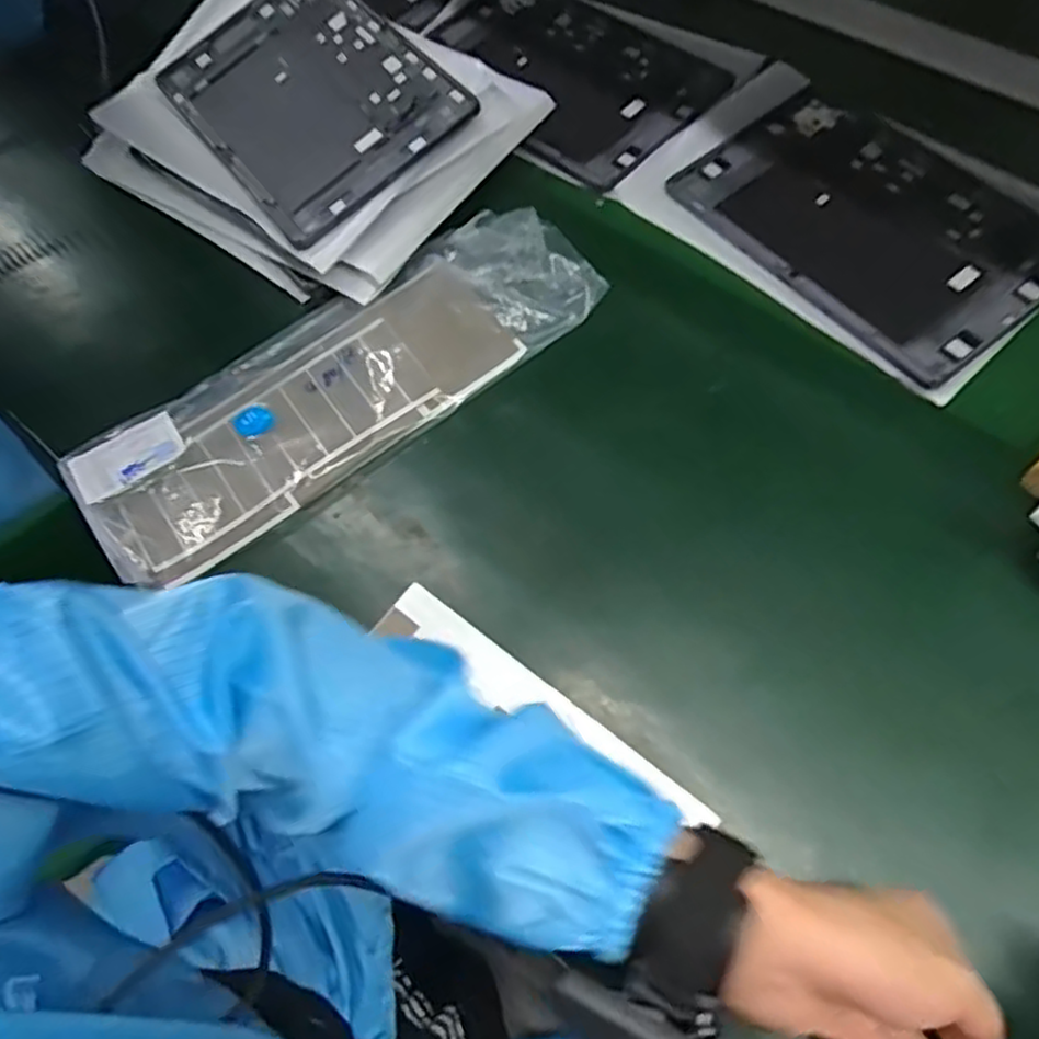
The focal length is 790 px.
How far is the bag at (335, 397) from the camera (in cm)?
54.2
